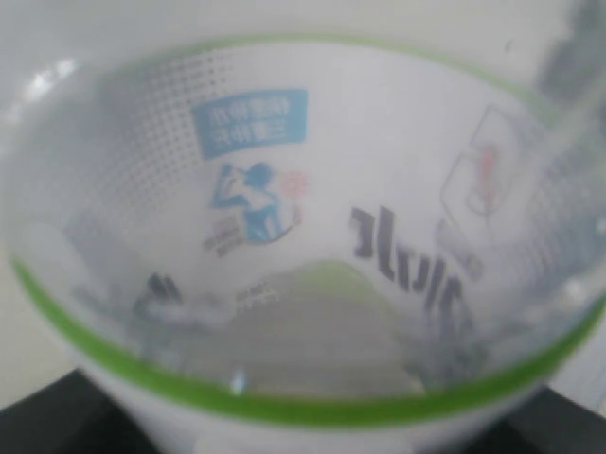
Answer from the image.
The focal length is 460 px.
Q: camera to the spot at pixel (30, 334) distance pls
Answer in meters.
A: 0.221 m.
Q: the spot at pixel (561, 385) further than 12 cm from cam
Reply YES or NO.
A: YES.
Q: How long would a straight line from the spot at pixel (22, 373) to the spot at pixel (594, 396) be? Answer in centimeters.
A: 24.2 cm.
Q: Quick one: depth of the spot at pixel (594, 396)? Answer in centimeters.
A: 19.3 cm.
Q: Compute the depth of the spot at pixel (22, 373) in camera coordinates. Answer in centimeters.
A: 20.4 cm.
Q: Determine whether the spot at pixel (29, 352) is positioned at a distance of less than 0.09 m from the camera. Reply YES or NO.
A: NO.
